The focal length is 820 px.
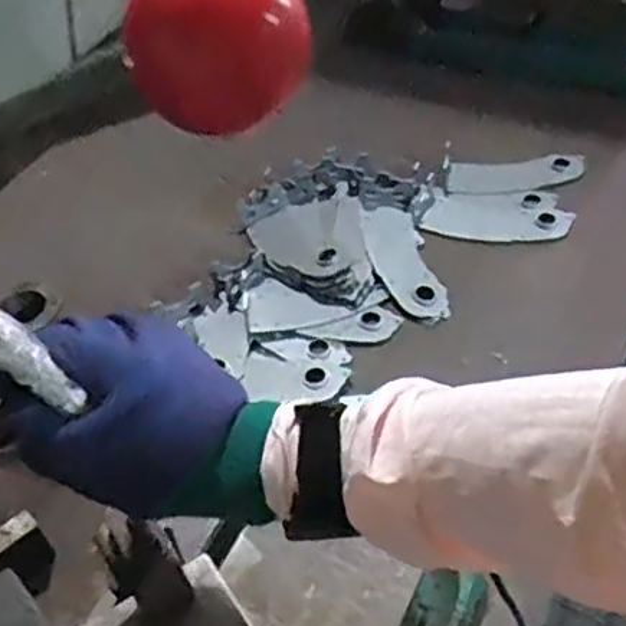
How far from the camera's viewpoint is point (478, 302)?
934 mm

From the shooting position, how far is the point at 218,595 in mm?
508

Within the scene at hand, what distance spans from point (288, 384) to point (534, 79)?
65.6cm

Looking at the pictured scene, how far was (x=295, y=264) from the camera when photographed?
89.9 cm

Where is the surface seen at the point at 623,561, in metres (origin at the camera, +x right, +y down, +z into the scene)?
(0.129, 0.103, 0.333)

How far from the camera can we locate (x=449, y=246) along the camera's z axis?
940 millimetres

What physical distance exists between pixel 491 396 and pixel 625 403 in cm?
6.0

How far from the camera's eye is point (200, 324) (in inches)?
34.15

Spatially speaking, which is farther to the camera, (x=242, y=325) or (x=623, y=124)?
(x=623, y=124)

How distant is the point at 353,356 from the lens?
2.718 ft

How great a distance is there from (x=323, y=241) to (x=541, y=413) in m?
0.60

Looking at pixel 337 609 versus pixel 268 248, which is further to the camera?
pixel 268 248

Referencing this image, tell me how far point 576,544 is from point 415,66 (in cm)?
106.8

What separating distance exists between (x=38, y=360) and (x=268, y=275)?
0.55m

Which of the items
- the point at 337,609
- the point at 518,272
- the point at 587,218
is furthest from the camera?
the point at 587,218

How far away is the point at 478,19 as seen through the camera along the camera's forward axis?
1.17 meters

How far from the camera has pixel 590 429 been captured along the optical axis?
0.32m

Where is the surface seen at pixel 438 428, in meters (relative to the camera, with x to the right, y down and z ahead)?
(0.056, 0.051, 0.362)

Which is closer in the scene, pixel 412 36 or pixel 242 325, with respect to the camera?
pixel 242 325

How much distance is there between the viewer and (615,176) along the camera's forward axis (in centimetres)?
133.6

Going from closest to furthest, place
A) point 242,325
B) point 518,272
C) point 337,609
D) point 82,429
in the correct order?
point 82,429 < point 337,609 < point 242,325 < point 518,272

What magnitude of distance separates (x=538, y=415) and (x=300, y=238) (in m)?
0.61

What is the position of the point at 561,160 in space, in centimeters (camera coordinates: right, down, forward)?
(30.9, -18.9, 100.9)
